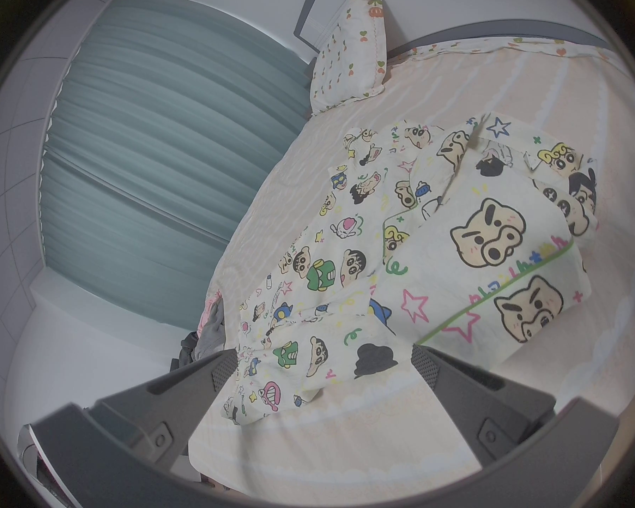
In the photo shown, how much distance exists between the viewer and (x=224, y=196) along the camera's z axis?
146.3cm

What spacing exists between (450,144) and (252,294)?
1.607 feet

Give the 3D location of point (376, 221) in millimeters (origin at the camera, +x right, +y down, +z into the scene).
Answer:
(77, -43, 232)

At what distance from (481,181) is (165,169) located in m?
1.867

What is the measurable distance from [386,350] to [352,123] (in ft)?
1.769

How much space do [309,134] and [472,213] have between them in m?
0.913

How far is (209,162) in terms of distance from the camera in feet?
4.187

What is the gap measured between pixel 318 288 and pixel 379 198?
6.03 inches

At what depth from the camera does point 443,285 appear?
11.1 cm

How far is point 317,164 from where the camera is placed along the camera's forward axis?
1.675 ft

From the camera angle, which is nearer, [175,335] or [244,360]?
[244,360]

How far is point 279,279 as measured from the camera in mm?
389

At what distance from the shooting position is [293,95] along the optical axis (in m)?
1.176

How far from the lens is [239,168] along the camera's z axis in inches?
54.48

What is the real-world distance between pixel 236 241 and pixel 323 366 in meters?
1.113

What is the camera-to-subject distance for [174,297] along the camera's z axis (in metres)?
1.808

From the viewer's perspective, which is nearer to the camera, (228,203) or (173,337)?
(228,203)

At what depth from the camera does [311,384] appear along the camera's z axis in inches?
6.83

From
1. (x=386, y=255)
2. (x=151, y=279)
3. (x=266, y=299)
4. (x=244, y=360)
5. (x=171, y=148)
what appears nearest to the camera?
(x=386, y=255)

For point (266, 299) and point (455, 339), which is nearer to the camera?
point (455, 339)

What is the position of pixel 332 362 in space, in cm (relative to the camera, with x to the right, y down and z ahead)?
(1.5, 11.4, 17.3)

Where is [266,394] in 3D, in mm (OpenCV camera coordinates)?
(-79, 213, 230)

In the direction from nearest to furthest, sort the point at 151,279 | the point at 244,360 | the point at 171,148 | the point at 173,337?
1. the point at 244,360
2. the point at 171,148
3. the point at 151,279
4. the point at 173,337
